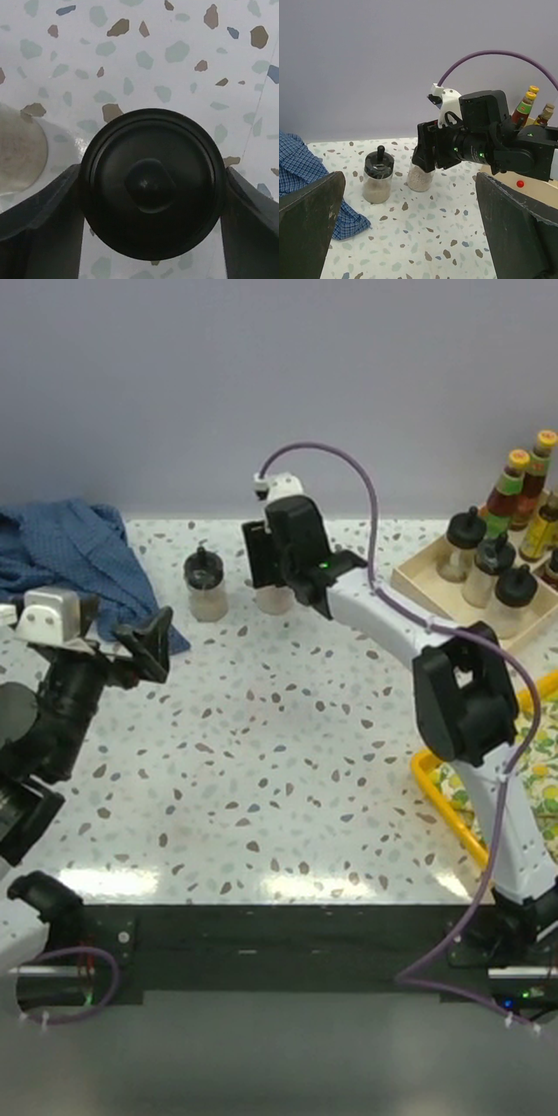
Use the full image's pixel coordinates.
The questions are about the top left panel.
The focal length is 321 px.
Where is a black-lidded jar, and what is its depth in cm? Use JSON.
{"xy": [152, 182], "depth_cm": 12.0}
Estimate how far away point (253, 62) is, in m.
0.250
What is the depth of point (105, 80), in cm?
24.8
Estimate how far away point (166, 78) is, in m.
0.248
